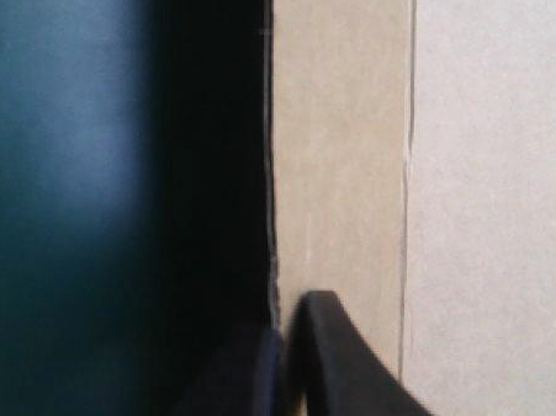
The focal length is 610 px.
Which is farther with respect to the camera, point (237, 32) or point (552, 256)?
point (552, 256)

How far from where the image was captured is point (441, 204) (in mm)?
189

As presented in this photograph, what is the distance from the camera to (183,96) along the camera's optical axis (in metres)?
0.155

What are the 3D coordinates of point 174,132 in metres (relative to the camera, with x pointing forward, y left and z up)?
(0.155, 0.026, 0.019)

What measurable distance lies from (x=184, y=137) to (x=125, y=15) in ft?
0.108

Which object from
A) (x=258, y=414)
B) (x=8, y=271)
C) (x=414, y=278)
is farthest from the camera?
(x=414, y=278)

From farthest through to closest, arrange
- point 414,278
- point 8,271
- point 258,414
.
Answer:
point 414,278 > point 8,271 > point 258,414

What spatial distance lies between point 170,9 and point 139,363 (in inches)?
3.58

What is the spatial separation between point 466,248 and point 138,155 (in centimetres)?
10.8

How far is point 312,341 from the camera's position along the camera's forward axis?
9.8cm

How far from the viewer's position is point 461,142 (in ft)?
0.615

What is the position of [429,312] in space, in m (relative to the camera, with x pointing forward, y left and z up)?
(0.192, -0.047, -0.033)

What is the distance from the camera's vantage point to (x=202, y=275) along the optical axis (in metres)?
0.163

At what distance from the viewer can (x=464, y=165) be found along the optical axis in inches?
7.47

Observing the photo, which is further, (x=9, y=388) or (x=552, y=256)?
(x=552, y=256)

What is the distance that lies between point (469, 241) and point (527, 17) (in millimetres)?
74

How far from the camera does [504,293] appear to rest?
0.676ft

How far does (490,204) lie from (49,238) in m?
0.133

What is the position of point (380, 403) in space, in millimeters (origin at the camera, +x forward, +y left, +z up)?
(79, -13, -25)

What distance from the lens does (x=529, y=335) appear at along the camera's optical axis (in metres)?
0.213

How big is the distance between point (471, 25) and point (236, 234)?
3.74 inches

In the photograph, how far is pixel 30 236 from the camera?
14.5 centimetres

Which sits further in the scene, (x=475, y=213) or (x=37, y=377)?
(x=475, y=213)
